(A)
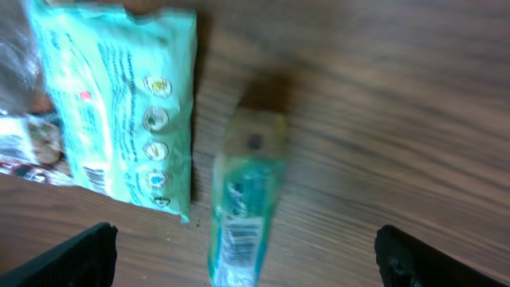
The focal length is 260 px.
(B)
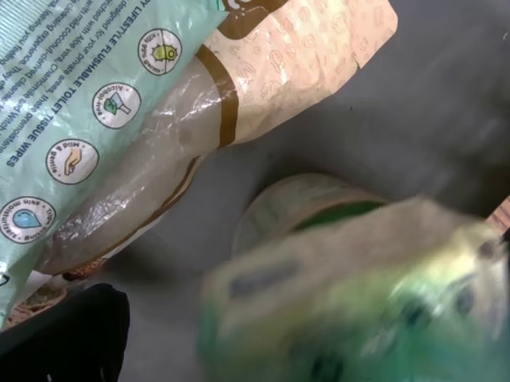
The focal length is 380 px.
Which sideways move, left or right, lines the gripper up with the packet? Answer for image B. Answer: left
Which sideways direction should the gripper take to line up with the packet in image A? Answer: left
